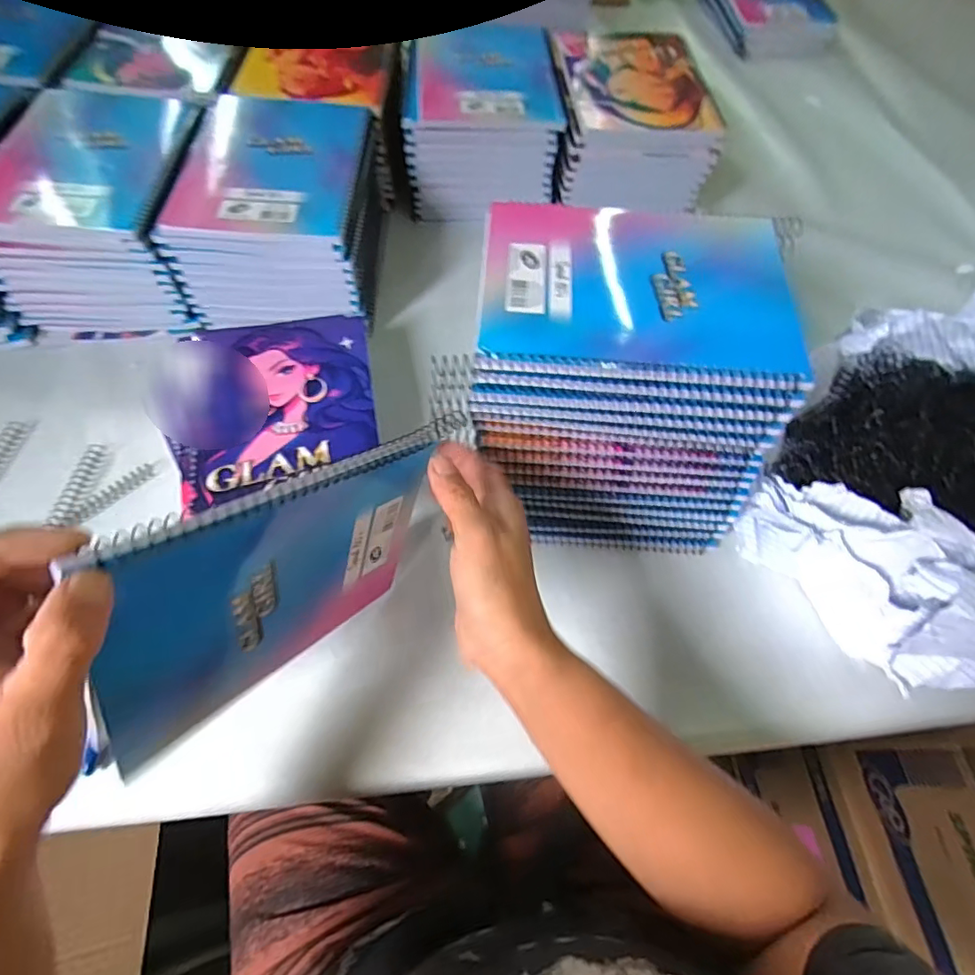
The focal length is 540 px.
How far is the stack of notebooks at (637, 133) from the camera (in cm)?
60.8
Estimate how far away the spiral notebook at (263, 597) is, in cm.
30.4
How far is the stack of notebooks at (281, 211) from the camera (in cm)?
52.8
